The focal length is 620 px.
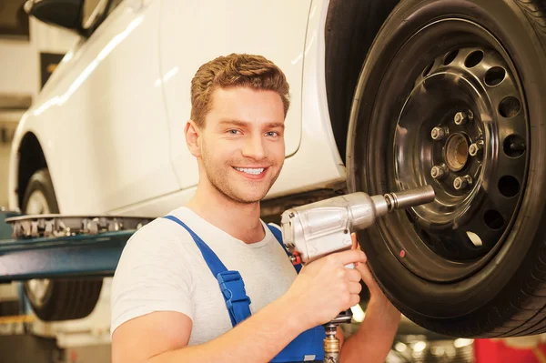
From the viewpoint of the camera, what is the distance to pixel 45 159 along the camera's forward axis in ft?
9.04

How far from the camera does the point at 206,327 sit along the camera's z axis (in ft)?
3.42

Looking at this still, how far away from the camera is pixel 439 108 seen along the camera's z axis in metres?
1.03

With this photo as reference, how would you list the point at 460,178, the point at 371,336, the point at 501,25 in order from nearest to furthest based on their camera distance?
1. the point at 501,25
2. the point at 460,178
3. the point at 371,336

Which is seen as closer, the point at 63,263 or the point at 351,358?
the point at 351,358

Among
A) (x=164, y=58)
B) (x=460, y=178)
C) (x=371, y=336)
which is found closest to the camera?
(x=460, y=178)

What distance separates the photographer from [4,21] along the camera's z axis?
95.7 inches

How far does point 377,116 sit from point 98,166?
4.11 ft

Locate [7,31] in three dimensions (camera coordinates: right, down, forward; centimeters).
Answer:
(-103, -58, 239)

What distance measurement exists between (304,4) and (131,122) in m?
0.81

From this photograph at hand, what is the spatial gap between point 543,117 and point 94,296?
9.32 feet

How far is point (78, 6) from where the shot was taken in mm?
2127

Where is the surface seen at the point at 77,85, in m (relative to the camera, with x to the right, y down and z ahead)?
(-0.70, -0.34, 2.21)

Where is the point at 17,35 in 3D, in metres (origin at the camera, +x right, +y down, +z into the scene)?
(-0.99, -0.56, 2.39)

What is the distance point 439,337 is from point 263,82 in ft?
11.0

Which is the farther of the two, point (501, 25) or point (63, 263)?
point (63, 263)

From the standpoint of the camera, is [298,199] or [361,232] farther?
[298,199]

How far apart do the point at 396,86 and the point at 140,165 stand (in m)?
0.96

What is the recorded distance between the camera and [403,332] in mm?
3977

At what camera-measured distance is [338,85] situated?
46.7 inches

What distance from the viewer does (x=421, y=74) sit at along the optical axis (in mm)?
1054

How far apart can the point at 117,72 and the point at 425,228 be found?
3.93 feet

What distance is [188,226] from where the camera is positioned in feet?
3.63
